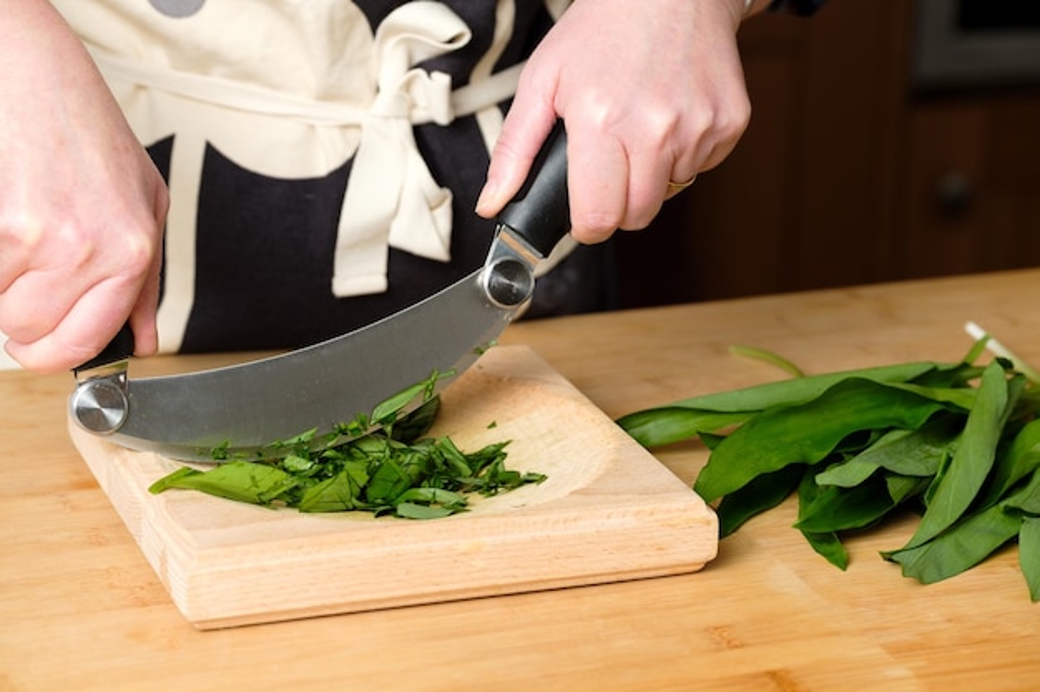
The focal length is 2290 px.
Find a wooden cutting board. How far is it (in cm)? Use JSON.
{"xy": [429, 556], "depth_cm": 82.9}
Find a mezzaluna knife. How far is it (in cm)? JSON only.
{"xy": [333, 362], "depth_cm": 91.6}
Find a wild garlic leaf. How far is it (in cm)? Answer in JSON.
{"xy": [808, 432], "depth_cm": 91.4}
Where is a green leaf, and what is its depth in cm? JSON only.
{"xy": [799, 389], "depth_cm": 95.2}
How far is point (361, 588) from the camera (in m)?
0.82
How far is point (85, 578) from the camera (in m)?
0.85
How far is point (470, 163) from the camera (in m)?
1.11
